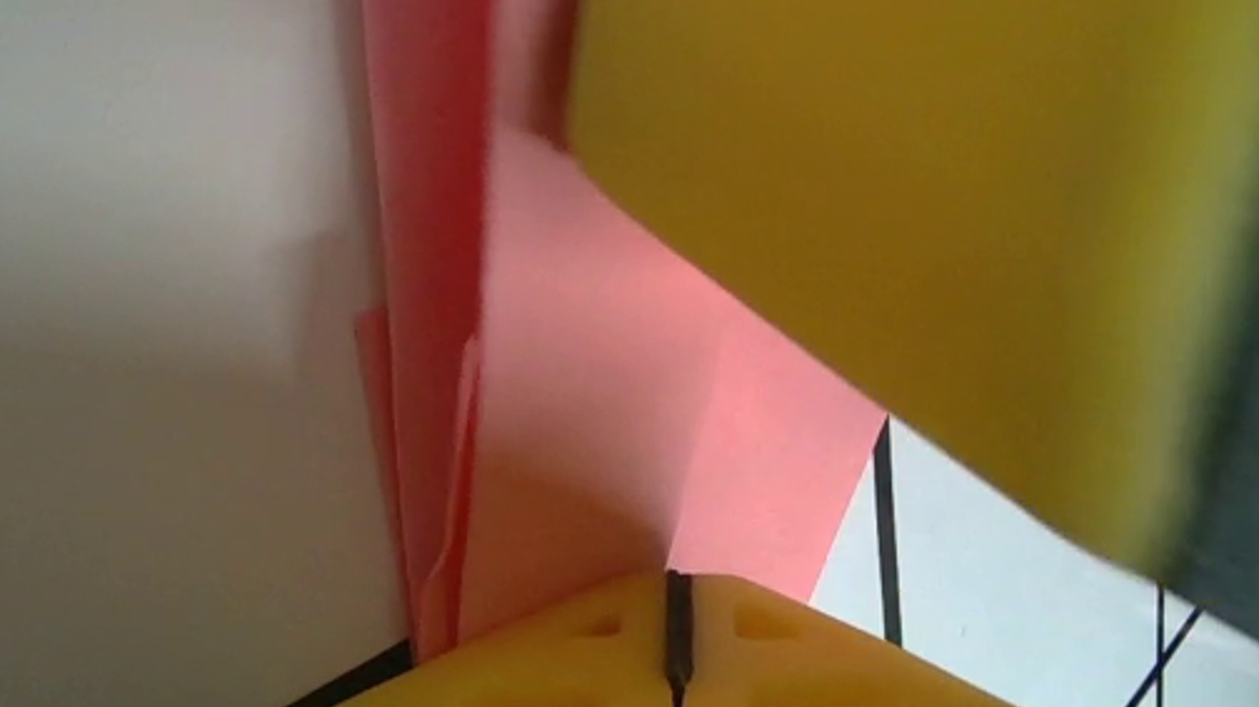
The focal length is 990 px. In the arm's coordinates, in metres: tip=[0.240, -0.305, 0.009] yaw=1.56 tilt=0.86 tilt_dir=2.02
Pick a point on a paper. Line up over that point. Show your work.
Paper: at (648, 428)
Where the gripper would land: (637, 607)
Offset right in the image ≈ -0.003 m
Offset up in the image ≈ 0.020 m
Image right, in the arm's axes = (cos(yaw), sin(yaw)) = (cos(1.56), sin(1.56)) = (0.011, 1.000)
Image up, in the arm's axes = (-sin(yaw), cos(yaw)) = (-1.000, 0.011)
Move = offset right × image right + offset up × image up = -0.003 × (0.011, 1.000) + 0.020 × (-1.000, 0.011) = (-0.020, -0.003) m
Target = tip + move = (0.240, -0.305) + (-0.020, -0.003) = (0.220, -0.308) m
Distance to move = √((-0.020)² + (-0.003)²) = 0.02022 m
Already lined up (within 0.02 m)? 0.02022 ≥ 0.02, so no
